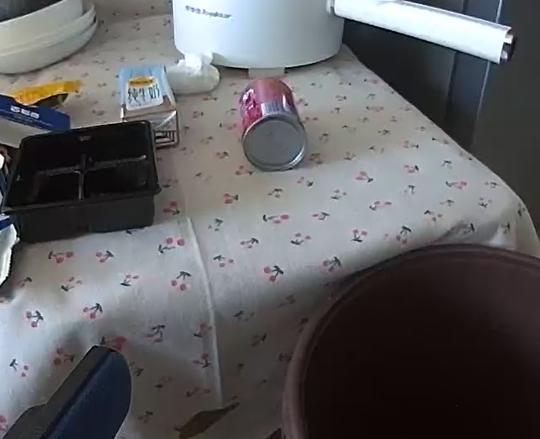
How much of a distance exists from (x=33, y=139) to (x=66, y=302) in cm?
16.7

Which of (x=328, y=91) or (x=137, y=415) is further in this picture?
(x=328, y=91)

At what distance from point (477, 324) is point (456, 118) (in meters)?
0.331

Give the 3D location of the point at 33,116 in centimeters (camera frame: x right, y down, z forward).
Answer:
(-20.8, -8.6, 40.9)

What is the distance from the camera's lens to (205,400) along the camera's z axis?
1.230 ft

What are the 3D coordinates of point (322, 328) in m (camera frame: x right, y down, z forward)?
(0.033, 0.071, 0.329)

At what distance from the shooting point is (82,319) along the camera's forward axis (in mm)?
291

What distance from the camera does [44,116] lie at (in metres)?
0.417

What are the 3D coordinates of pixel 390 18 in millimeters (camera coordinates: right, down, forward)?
(122, -211, 503)

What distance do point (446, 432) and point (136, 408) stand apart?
0.335 meters

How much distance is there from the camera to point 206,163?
42.6 centimetres

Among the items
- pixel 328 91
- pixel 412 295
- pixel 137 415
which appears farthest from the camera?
pixel 328 91

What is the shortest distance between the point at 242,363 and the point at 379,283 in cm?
11.3

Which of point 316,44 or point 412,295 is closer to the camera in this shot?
point 412,295

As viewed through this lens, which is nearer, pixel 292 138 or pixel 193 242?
pixel 193 242

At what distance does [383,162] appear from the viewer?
0.429 metres

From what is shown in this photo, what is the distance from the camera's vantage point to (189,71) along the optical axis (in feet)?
1.705

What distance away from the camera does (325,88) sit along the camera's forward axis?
55.3 centimetres

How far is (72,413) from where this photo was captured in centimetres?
8.9

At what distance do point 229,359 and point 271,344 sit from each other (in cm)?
3.1

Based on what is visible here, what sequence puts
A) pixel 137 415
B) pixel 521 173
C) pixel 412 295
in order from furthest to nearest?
pixel 521 173
pixel 412 295
pixel 137 415

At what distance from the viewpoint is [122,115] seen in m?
0.419

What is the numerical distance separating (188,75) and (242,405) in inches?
12.88
